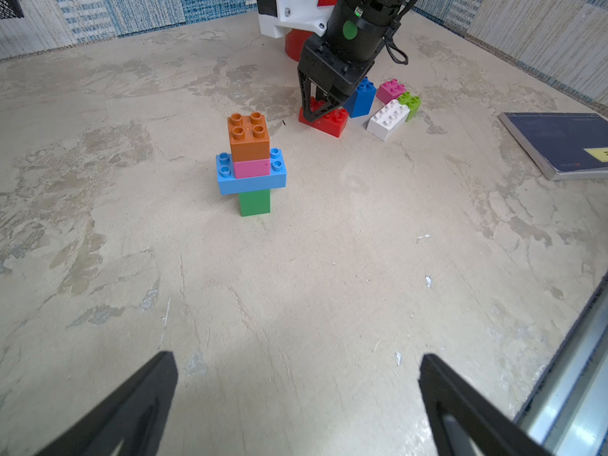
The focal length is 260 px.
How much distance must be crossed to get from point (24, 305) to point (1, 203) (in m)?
0.12

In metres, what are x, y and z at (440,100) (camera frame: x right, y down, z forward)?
(0.227, -0.199, 0.422)

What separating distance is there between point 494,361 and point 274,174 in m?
0.24

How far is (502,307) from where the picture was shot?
0.25 metres

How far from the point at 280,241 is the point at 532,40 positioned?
674 mm

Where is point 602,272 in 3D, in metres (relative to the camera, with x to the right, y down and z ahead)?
(0.321, 0.044, 0.279)

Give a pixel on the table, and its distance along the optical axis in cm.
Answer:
(303, 276), 24.6 cm

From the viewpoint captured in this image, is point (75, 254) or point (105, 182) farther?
point (105, 182)

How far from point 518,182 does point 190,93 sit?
0.47 meters

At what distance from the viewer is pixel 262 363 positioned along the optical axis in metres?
0.21

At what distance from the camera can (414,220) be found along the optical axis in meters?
0.29

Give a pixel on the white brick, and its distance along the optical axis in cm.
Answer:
(387, 118), 35.4 cm

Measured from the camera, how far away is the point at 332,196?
0.978 feet

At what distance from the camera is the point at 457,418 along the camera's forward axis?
0.260ft

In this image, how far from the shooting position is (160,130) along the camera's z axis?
0.33 m

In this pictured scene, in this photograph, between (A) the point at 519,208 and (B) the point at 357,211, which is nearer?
(B) the point at 357,211

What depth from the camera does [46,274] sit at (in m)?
0.23

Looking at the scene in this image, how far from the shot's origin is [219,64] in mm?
418

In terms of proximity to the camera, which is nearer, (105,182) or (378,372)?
(378,372)
